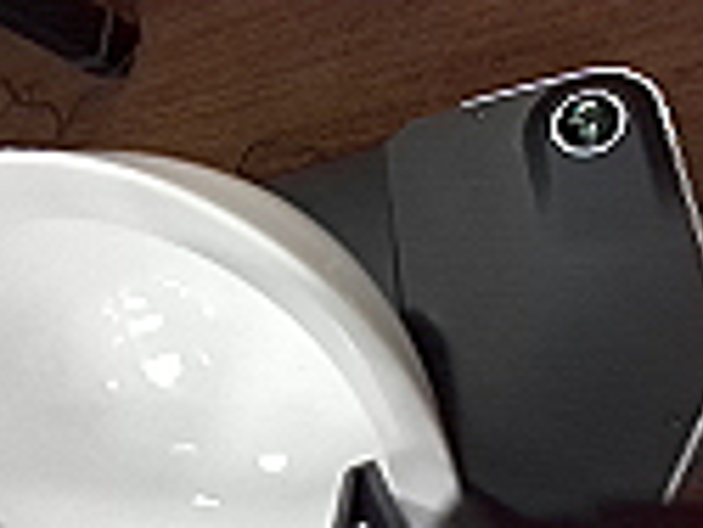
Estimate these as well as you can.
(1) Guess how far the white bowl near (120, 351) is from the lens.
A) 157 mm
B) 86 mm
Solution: A
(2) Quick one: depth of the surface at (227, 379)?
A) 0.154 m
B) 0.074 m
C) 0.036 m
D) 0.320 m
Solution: A
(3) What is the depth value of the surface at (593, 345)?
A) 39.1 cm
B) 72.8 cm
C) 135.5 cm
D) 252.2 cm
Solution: A
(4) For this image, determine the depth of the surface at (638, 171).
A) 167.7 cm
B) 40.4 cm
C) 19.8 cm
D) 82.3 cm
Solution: B
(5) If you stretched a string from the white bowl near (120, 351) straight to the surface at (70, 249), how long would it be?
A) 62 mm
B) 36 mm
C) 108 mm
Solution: B
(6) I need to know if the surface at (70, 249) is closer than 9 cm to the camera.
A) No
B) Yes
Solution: A
